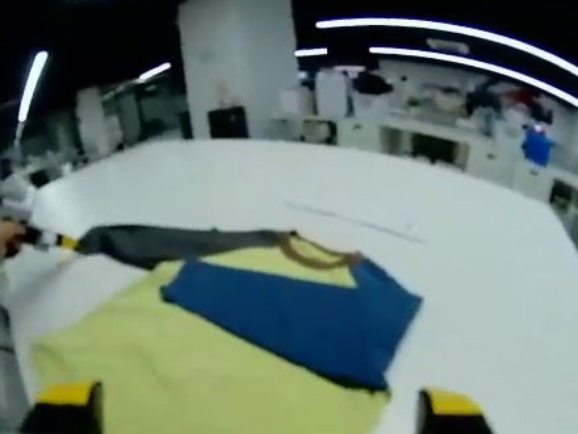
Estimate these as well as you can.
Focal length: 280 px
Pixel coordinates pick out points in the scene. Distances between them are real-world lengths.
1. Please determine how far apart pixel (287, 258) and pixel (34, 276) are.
Close to 50.3 centimeters.
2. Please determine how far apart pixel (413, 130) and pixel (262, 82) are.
Close to 167.1 centimeters.
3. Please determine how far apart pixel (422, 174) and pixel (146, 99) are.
Close to 584.5 centimeters.
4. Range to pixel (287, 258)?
Somewhere near 40.1 centimeters.
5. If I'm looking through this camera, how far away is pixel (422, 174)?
The camera is 82.3 centimeters from pixel (422, 174).
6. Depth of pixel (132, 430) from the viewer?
I'd say 15.6 centimeters.
